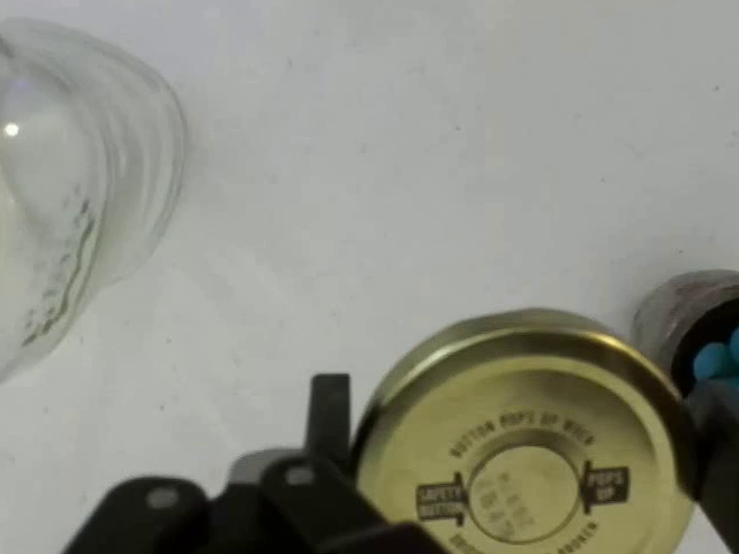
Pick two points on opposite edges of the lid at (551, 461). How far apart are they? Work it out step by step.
True span ≈ 6.2 cm
Endpoints: (403, 357), (674, 549)
Span in pixels = √((674 - 403)² + (549 - 357)²) = 332 px
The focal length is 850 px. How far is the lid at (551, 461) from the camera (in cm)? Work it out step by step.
Distance = focal length × true span / span in pixels = 850 × 6.2 / 332 = 15.9 cm
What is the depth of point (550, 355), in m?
0.147
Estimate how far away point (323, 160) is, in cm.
31.8
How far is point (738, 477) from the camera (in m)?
0.142
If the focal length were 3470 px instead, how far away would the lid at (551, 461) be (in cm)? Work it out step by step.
Distance = focal length × true span / span in pixels = 3470 × 6.2 / 332 = 64.8 cm
